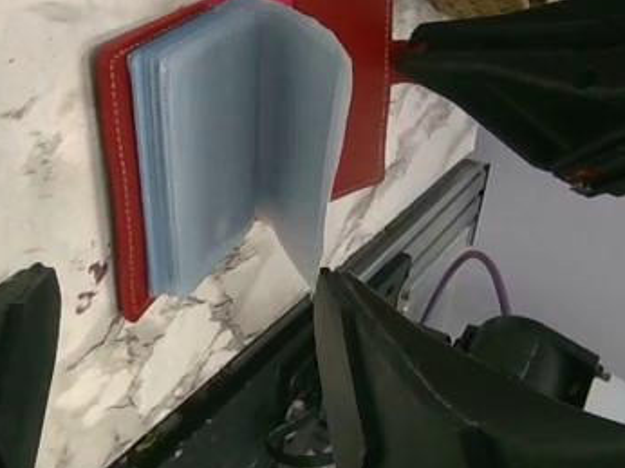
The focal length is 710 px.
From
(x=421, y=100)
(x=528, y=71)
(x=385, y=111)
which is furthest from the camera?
(x=421, y=100)

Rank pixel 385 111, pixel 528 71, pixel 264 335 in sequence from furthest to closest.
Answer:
1. pixel 264 335
2. pixel 385 111
3. pixel 528 71

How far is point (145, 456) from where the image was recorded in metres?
0.330

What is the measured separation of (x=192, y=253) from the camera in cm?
25.8

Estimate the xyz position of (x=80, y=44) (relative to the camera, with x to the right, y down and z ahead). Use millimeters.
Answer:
(-67, -55, 196)

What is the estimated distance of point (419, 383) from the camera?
0.088 metres

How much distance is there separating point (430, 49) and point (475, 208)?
457mm

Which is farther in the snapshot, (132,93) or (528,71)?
(528,71)

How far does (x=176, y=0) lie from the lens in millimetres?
229

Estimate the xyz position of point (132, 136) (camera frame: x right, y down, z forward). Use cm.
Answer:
(-5.7, -3.1, 22.0)

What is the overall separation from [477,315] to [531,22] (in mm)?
552

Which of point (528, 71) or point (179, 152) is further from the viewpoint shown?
point (528, 71)

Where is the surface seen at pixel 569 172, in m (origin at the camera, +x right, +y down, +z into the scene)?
(0.107, -0.026, 0.313)

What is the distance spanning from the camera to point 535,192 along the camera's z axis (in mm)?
730

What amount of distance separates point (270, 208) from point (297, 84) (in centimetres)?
6.2

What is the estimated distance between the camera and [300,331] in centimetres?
42.7

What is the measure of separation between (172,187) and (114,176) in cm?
2.0

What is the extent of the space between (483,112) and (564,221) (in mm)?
442

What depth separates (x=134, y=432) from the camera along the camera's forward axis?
29.3cm

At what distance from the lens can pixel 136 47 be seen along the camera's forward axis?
0.211 meters

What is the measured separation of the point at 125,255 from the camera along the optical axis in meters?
0.240

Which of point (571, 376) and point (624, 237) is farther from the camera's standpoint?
point (624, 237)

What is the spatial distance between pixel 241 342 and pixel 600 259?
0.478 metres
